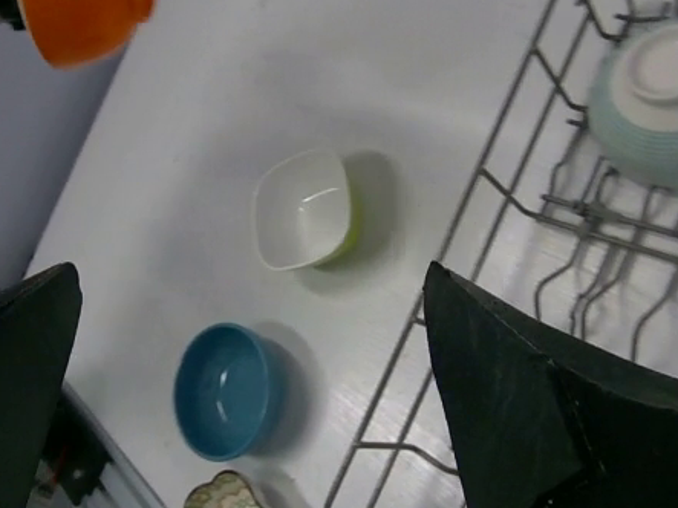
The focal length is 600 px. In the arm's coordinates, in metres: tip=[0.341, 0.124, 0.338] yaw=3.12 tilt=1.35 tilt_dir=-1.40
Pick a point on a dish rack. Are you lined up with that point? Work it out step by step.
Dish rack: pixel (631, 260)
Spot straight below the gripper: (593, 389)
Error right in the picture ≈ 0.037 m
Error up in the picture ≈ 0.077 m
Picture right, in the arm's axes = (cos(yaw), sin(yaw)) = (cos(3.12), sin(3.12)) = (-1.000, 0.022)
Picture up, in the arm's axes = (-sin(yaw), cos(yaw)) = (-0.022, -1.000)
Move = error right × picture right + error up × picture up = 0.037 × (-1.000, 0.022) + 0.077 × (-0.022, -1.000) = (-0.039, -0.076) m
Target = tip + move = (0.341, 0.124) + (-0.039, -0.076) = (0.302, 0.048) m
Distance to move = √((-0.039)² + (-0.076)²) = 0.085 m
Lined up (within 0.02 m)? 0.085 ≥ 0.02, so no
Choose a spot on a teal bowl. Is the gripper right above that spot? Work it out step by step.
Teal bowl: pixel (661, 152)
Spot straight below the gripper: (593, 389)
Error right in the picture ≈ 0.072 m
Error up in the picture ≈ 0.127 m
Picture right, in the arm's axes = (cos(yaw), sin(yaw)) = (cos(3.12), sin(3.12)) = (-1.000, 0.022)
Picture up, in the arm's axes = (-sin(yaw), cos(yaw)) = (-0.022, -1.000)
Move = error right × picture right + error up × picture up = 0.072 × (-1.000, 0.022) + 0.127 × (-0.022, -1.000) = (-0.075, -0.125) m
Target = tip + move = (0.341, 0.124) + (-0.075, -0.125) = (0.266, -0.001) m
Distance to move = √((-0.075)² + (-0.125)²) = 0.146 m
Lined up (within 0.02 m)? 0.146 ≥ 0.02, so no
